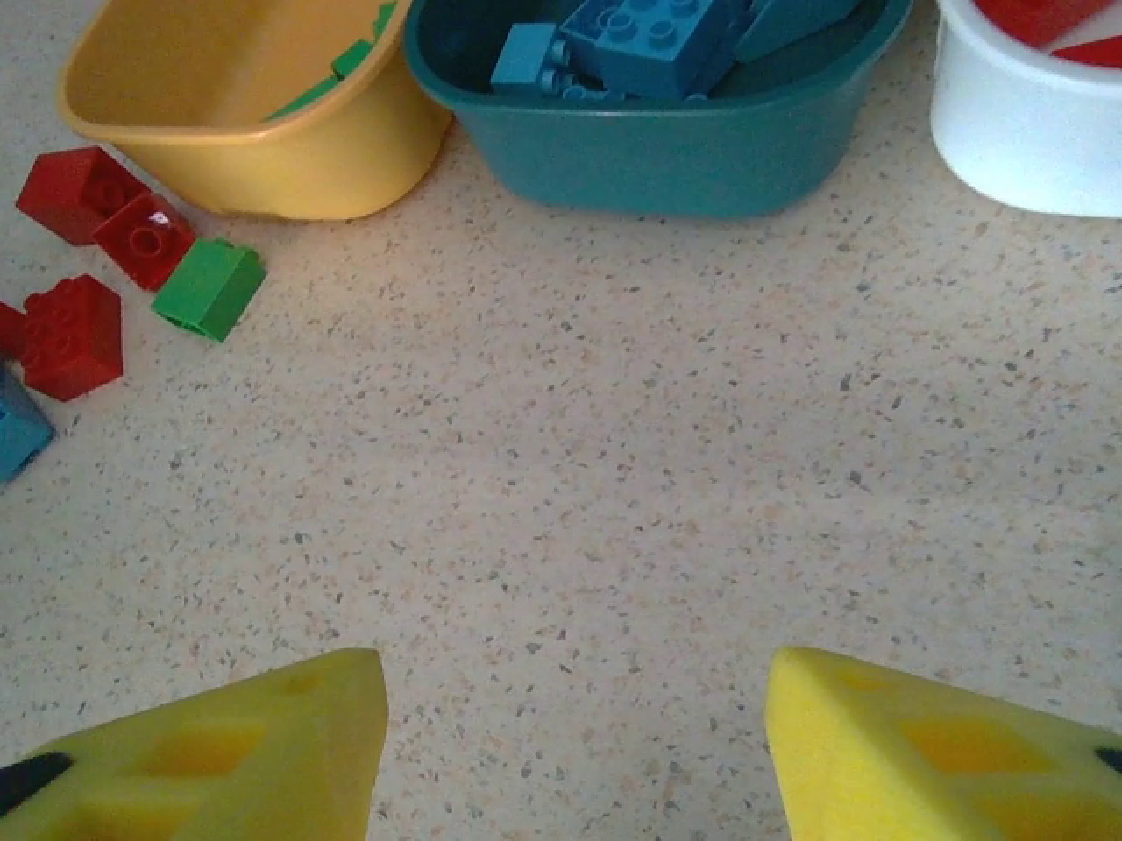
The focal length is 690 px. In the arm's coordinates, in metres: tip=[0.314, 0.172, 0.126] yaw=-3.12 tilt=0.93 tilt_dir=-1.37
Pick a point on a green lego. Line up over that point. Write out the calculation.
Green lego: pixel (207, 289)
Where the gripper would land: (671, 720)
Error right in the image ≈ -0.179 m
Error up in the image ≈ 0.170 m
Image right, in the arm's axes = (cos(yaw), sin(yaw)) = (cos(-3.12), sin(-3.12)) = (-1.000, -0.022)
Image up, in the arm's axes = (-sin(yaw), cos(yaw)) = (0.022, -1.000)
Move = error right * image right + error up * image up = -0.179 * (-1.000, -0.022) + 0.170 * (0.022, -1.000) = (0.183, -0.166) m
Target = tip + move = (0.314, 0.172) + (0.183, -0.166) = (0.497, 0.006) m
Distance to move = sqrt(0.183^2 + (-0.166)^2) = 0.247 m
Lined up before the move (within 0.02 m)? 0.247 >= 0.02, so no
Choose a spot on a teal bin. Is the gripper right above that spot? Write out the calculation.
Teal bin: pixel (745, 149)
Where the gripper would land: (671, 720)
Error right in the image ≈ 0.040 m
Error up in the image ≈ 0.158 m
Image right, in the arm's axes = (cos(yaw), sin(yaw)) = (cos(-3.12), sin(-3.12)) = (-1.000, -0.022)
Image up, in the arm's axes = (-sin(yaw), cos(yaw)) = (0.022, -1.000)
Move = error right * image right + error up * image up = 0.040 * (-1.000, -0.022) + 0.158 * (0.022, -1.000) = (-0.037, -0.159) m
Target = tip + move = (0.314, 0.172) + (-0.037, -0.159) = (0.277, 0.013) m
Distance to move = sqrt((-0.037)^2 + (-0.159)^2) = 0.163 m
Lined up (within 0.02 m)? 0.163 >= 0.02, so no
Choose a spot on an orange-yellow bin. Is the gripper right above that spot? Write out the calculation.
Orange-yellow bin: pixel (177, 83)
Where the gripper would land: (671, 720)
Error right in the image ≈ -0.212 m
Error up in the image ≈ 0.287 m
Image right, in the arm's axes = (cos(yaw), sin(yaw)) = (cos(-3.12), sin(-3.12)) = (-1.000, -0.022)
Image up, in the arm's axes = (-sin(yaw), cos(yaw)) = (0.022, -1.000)
Move = error right * image right + error up * image up = -0.212 * (-1.000, -0.022) + 0.287 * (0.022, -1.000) = (0.218, -0.282) m
Target = tip + move = (0.314, 0.172) + (0.218, -0.282) = (0.532, -0.110) m
Distance to move = sqrt(0.218^2 + (-0.282)^2) = 0.356 m
Lined up (within 0.02 m)? 0.356 >= 0.02, so no
